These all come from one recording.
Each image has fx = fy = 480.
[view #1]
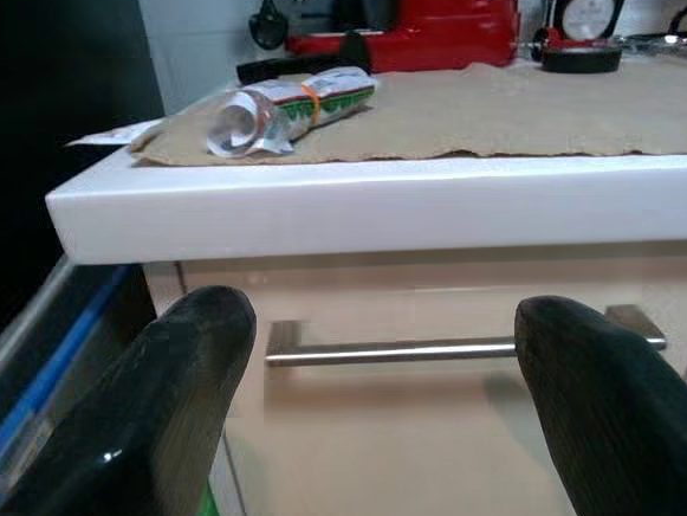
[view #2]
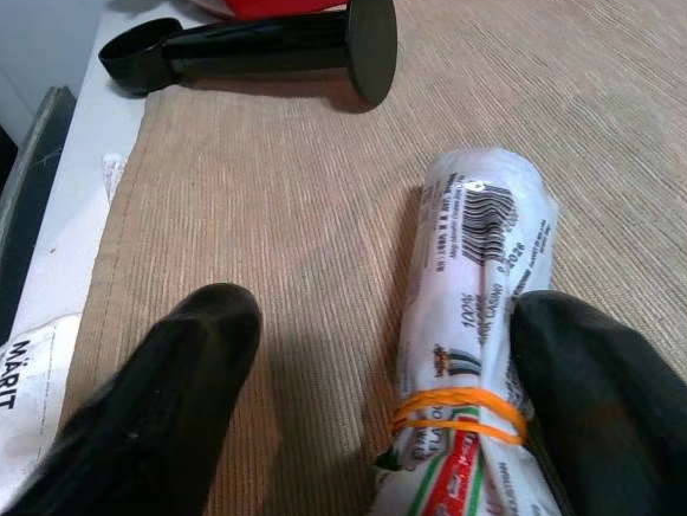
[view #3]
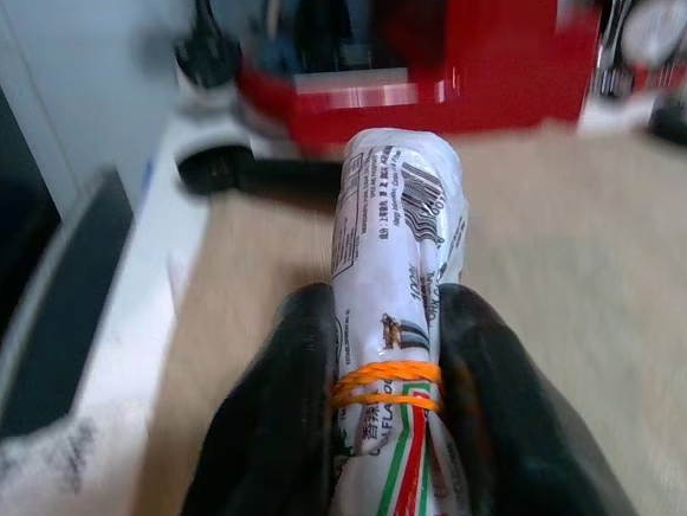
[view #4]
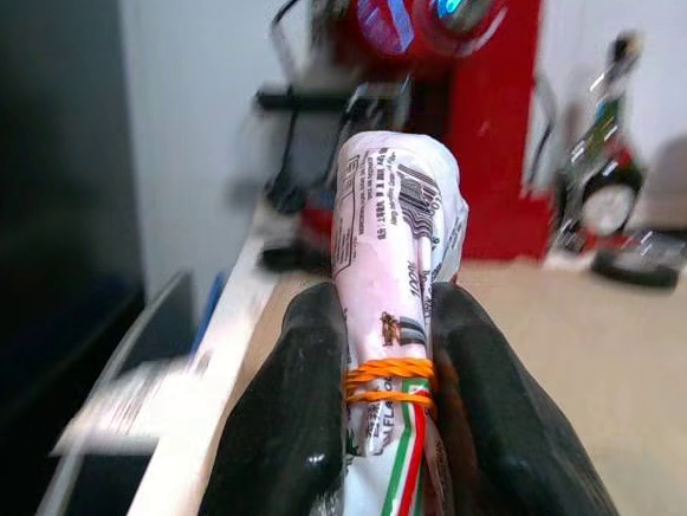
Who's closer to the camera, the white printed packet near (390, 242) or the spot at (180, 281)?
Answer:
The white printed packet near (390, 242).
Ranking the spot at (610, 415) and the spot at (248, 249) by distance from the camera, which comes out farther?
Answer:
The spot at (248, 249).
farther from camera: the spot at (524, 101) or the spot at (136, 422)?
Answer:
The spot at (524, 101).
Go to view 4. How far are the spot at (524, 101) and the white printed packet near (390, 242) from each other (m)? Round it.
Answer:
0.42 m.
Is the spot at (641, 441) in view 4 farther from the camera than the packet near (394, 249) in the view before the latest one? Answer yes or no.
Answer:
Yes.
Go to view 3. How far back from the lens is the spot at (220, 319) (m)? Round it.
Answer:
0.20 m.
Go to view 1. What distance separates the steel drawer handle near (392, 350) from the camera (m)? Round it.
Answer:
0.24 m.
